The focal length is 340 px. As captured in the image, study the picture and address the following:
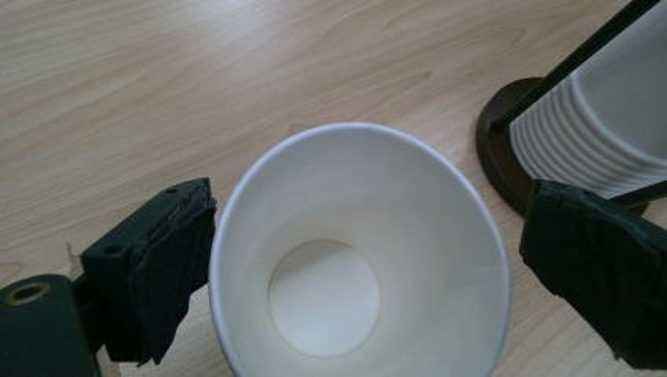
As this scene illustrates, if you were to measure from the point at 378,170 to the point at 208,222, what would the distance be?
2.21 inches

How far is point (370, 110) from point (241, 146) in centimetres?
8.2

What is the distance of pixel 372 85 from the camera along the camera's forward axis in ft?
0.723

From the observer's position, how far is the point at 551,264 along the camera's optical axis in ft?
0.271

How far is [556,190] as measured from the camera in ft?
0.265

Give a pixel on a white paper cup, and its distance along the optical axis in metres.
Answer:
[357, 259], 0.171 metres

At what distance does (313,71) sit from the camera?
21.9 cm

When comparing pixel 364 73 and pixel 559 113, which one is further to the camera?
pixel 364 73

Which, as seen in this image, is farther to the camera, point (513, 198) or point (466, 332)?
point (513, 198)

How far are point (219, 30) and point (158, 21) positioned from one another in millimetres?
39

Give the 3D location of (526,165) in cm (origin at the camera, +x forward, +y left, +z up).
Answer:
(19.2, -11.0, 1.2)

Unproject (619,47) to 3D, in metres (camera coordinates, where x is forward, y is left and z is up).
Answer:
(0.140, -0.119, 0.058)

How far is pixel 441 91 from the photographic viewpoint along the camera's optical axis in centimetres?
22.6

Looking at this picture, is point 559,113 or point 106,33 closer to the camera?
point 559,113

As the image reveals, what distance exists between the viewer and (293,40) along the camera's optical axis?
0.227m

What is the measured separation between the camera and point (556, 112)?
0.167 meters

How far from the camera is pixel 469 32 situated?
0.836 feet

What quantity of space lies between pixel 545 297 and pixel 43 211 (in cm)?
25.5
